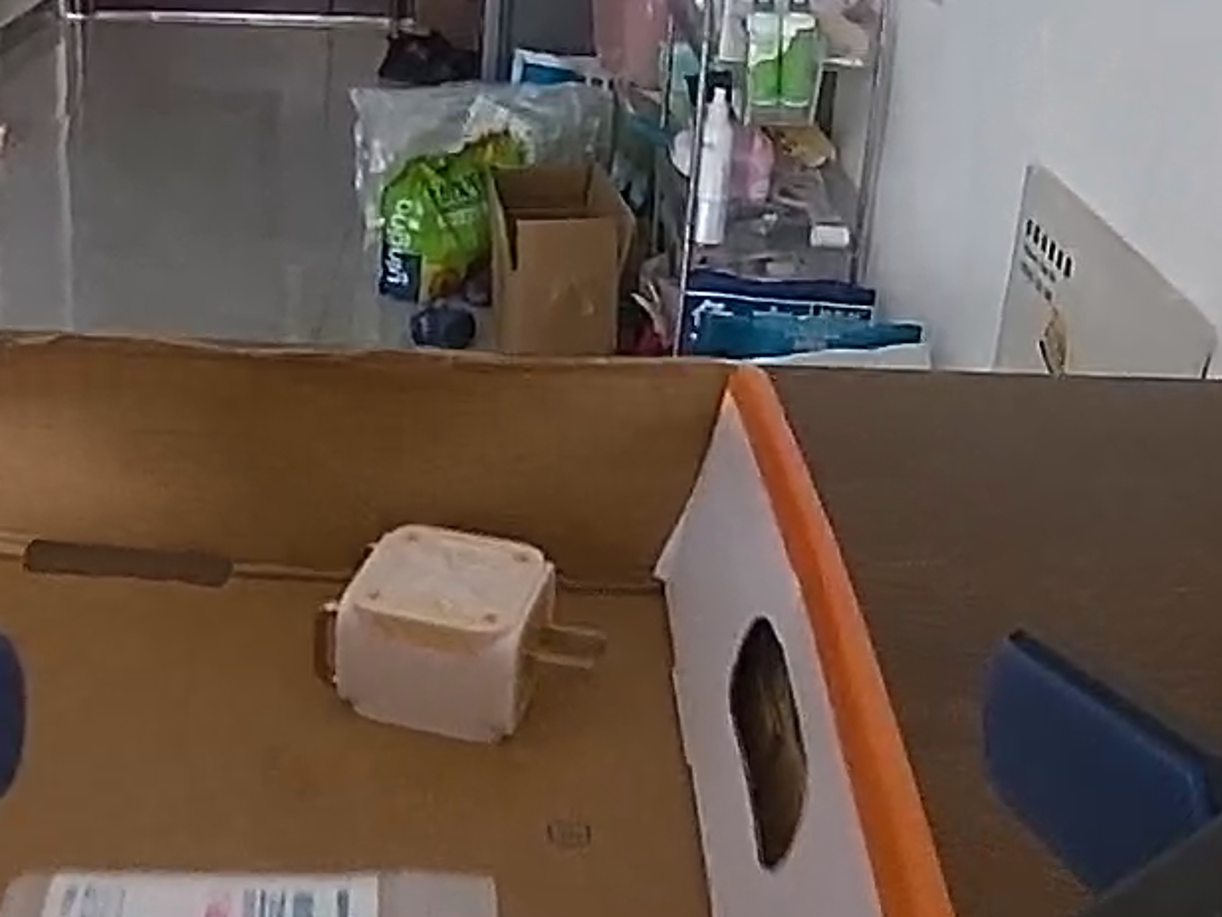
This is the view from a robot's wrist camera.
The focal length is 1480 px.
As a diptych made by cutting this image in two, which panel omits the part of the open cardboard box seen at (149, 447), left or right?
right
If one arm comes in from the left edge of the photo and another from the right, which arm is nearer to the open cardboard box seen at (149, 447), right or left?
left
